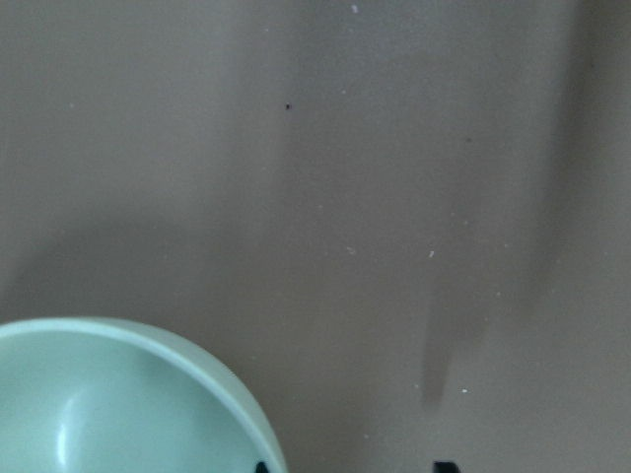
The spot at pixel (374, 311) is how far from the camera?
The camera is 17.8 cm from the spot at pixel (374, 311).
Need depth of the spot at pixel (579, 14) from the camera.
I'd estimate 16.6 cm.
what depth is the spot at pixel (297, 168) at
Somewhere near 17.6 cm.
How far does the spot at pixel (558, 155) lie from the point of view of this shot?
Looks like 17.0 cm.
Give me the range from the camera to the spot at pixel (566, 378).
The spot at pixel (566, 378) sits about 17.5 cm away.
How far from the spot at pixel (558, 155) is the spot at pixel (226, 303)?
That's roughly 13.9 cm.
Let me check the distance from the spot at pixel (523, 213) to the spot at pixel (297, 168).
They're about 8.8 cm apart.
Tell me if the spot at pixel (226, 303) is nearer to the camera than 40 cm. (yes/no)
Yes
